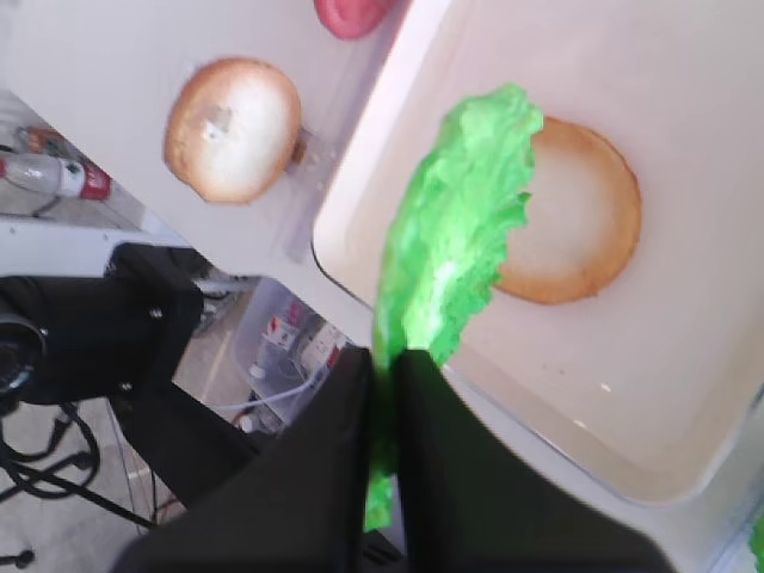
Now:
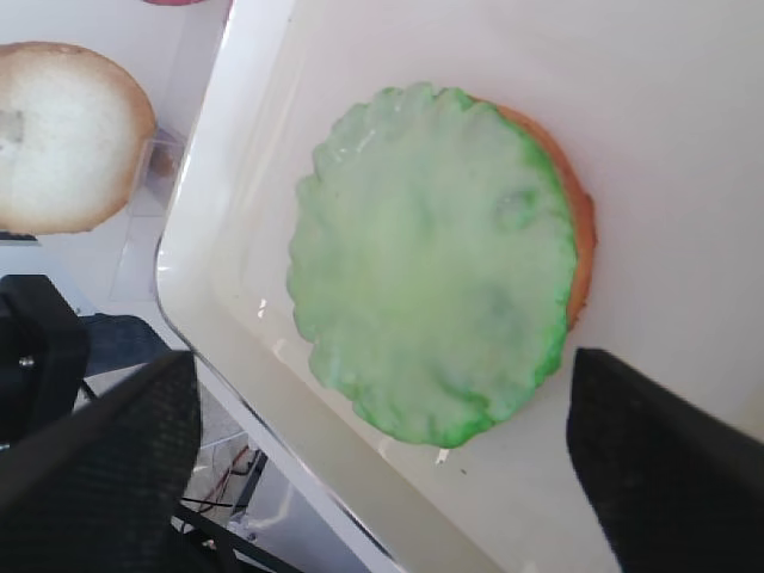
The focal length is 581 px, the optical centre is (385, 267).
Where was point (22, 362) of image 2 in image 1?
[152, 313]
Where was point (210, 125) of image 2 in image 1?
[365, 127]
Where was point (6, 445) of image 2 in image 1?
[127, 384]
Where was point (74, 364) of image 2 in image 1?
[192, 316]
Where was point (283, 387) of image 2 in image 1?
hidden
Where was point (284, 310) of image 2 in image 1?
hidden
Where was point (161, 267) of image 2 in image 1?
[316, 230]
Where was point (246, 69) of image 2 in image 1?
[393, 88]
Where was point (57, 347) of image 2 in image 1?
[181, 301]
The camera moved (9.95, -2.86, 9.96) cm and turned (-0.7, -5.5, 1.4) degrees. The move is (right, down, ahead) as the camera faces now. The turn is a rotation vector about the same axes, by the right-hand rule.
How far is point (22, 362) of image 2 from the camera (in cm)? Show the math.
Same point in image 1: (152, 313)
Lens distortion: small
Corrected for the turn = (152, 313) rotated by (0.7, 5.5, -1.4) degrees = (216, 309)
Shift in x = 216 − 22 = 194 px
Pixels from centre = 216 − 385 = -169 px
Depth = (focal length × move right − pixels from centre × move ahead) ÷ shift = (581 × 9.95 − (-169) × 9.96) ÷ 194 = (5780.95 − (-1683.24)) ÷ 194 = 7464.19 ÷ 194 = 38.5 cm
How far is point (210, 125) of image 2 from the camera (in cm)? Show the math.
Same point in image 1: (365, 127)
Lens distortion: small
Corrected for the turn = (365, 127) rotated by (0.7, 5.5, -1.4) degrees = (417, 119)
Shift in x = 417 − 210 = 207 px
Pixels from centre = 417 − 385 = 32 px
Depth = (focal length × move right − pixels from centre × move ahead) ÷ shift = (581 × 9.95 − 32 × 9.96) ÷ 207 = (5780.95 − 318.72) ÷ 207 = 5462.23 ÷ 207 = 26.4 cm
